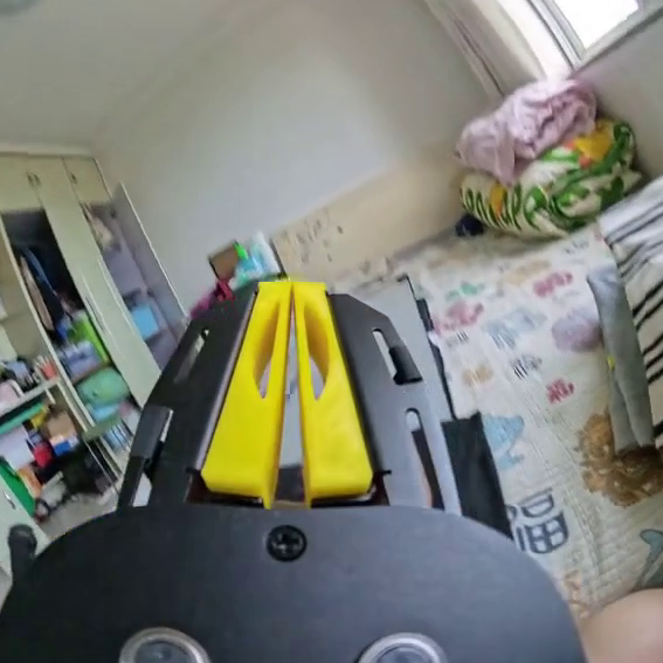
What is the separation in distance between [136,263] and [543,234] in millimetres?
4564

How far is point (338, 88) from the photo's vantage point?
288.8cm

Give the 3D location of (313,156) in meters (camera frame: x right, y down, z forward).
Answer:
(-0.152, -1.841, 3.181)

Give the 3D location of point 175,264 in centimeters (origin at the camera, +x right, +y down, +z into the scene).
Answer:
(-199.1, -83.2, 387.6)

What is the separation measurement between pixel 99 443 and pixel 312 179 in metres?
3.57

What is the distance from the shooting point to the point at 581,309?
0.85 m

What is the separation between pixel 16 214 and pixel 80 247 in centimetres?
88.7

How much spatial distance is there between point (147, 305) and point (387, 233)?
322.8 cm

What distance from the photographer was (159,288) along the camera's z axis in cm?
397.5

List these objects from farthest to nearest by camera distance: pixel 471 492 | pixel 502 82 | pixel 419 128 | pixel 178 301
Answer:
1. pixel 178 301
2. pixel 419 128
3. pixel 502 82
4. pixel 471 492

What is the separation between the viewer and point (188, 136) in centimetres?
334.6

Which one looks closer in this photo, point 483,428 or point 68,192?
point 483,428

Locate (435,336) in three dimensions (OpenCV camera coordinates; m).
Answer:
(0.398, 0.022, 1.244)

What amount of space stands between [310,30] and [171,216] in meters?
2.83

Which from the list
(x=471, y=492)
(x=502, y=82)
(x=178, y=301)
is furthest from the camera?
(x=178, y=301)

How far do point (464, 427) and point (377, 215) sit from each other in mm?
2856

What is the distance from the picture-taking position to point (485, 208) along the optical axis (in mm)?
2149

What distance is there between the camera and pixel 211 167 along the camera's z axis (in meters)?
3.43

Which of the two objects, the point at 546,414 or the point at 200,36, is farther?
the point at 200,36

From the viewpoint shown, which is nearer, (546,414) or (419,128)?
(546,414)

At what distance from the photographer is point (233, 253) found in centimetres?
358.6

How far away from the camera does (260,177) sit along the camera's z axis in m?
3.36

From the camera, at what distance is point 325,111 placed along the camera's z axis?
3.00 meters
